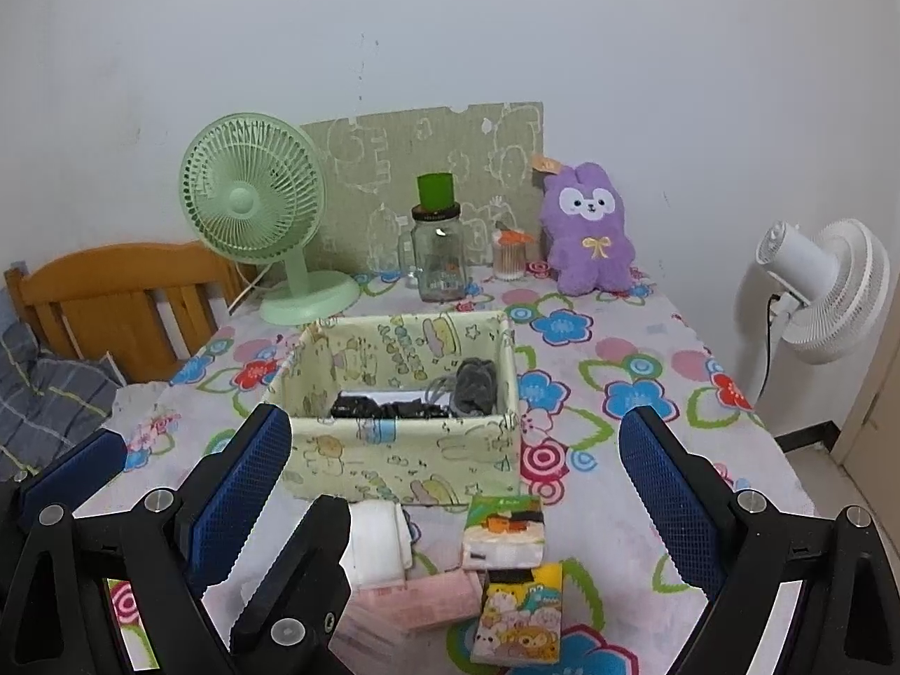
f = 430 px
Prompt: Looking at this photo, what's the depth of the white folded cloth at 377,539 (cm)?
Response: 25.9 cm or so.

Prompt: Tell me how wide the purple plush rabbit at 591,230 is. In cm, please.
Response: Probably around 13.6 cm.

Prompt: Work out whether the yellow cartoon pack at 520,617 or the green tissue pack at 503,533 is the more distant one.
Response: The green tissue pack.

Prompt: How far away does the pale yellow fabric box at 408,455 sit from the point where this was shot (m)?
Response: Looks like 0.286 m.

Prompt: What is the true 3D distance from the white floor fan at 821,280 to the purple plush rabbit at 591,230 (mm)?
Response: Around 453 mm, point to point.

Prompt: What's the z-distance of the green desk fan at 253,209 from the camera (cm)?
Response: I'd say 50.1 cm.

